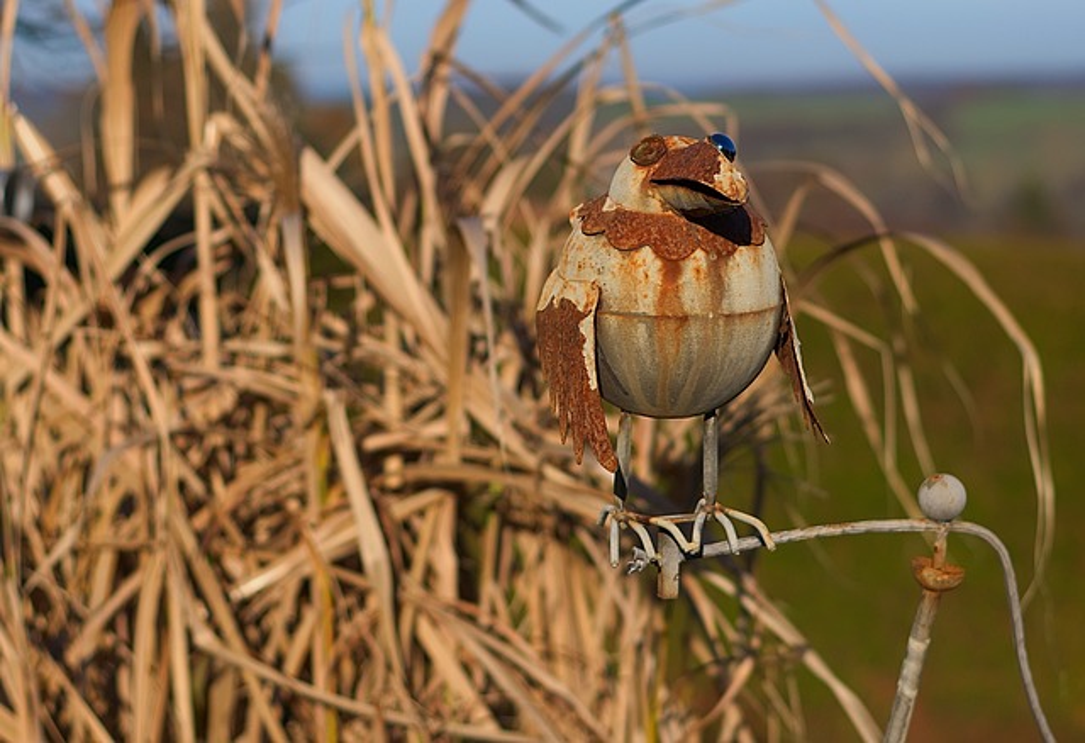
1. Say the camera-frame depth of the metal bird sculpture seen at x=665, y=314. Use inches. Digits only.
38.4
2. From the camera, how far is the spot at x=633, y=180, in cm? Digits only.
99.2
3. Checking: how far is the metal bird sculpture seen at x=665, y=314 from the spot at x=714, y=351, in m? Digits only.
0.031
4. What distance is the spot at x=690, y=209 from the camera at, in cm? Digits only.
96.4
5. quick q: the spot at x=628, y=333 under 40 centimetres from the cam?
No.
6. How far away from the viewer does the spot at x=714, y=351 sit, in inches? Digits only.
38.6
